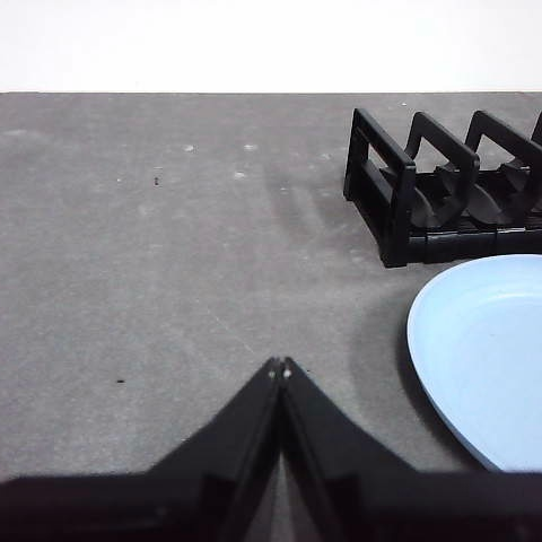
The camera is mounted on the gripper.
Is the blue plate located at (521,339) left or right of the robot hand?
right

In the direction the gripper is pointing, how far off is the blue plate? I need it in meters.
0.159

